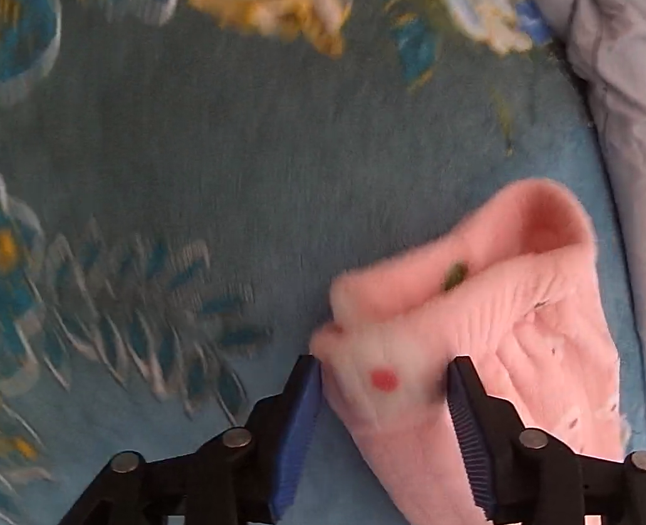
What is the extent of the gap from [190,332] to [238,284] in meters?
0.028

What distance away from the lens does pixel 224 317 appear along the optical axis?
0.505 feet

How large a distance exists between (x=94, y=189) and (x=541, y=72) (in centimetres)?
34.1

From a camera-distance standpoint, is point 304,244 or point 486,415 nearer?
point 486,415

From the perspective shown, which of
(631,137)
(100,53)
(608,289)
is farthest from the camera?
(608,289)

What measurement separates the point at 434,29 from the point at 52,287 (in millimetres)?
260

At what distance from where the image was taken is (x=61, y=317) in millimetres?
123

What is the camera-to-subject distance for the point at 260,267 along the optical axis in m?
0.162

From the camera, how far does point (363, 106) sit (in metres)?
0.190

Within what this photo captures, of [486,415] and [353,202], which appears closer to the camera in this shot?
[486,415]

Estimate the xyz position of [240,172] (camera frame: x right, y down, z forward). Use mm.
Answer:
(-36, -38, 161)

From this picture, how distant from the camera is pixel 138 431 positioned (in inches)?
5.23

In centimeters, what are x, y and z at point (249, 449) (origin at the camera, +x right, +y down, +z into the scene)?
(-1.7, 4.0, 7.6)

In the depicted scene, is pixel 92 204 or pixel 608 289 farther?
pixel 608 289

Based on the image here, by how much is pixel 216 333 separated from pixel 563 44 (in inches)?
15.89

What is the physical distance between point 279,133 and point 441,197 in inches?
3.92

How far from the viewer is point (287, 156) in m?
0.170

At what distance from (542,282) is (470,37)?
198 millimetres

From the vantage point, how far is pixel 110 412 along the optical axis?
12.9 cm

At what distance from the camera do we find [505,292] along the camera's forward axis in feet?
0.444

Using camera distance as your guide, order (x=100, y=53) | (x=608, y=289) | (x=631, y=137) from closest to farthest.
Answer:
(x=100, y=53), (x=631, y=137), (x=608, y=289)

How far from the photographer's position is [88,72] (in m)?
0.129

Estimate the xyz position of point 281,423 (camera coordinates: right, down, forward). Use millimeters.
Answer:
(-11, 38, 85)
